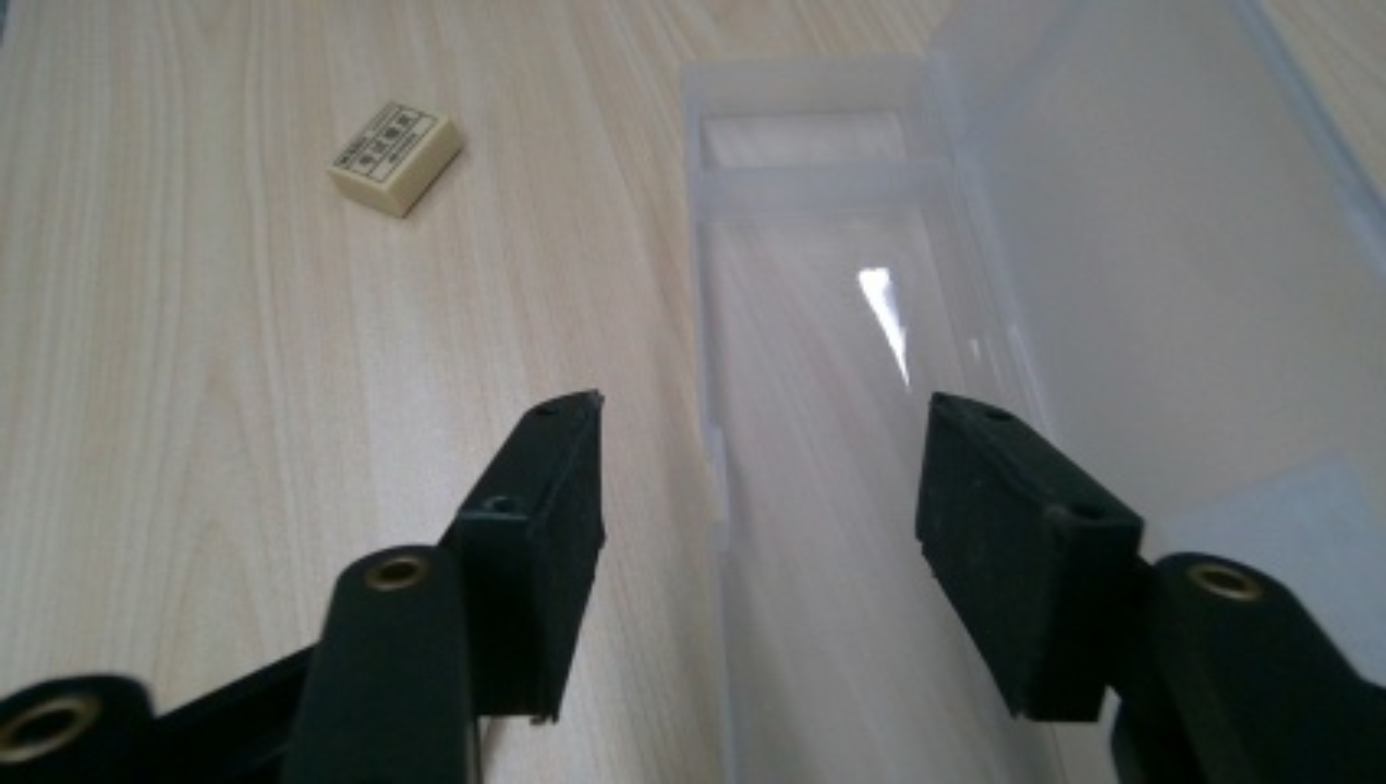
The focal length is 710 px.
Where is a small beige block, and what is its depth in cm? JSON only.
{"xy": [387, 168], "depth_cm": 20.0}
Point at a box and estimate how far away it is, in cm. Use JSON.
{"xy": [1047, 220], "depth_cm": 16.1}
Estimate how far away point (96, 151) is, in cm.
22.1
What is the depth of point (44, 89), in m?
0.23
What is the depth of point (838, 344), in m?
0.19
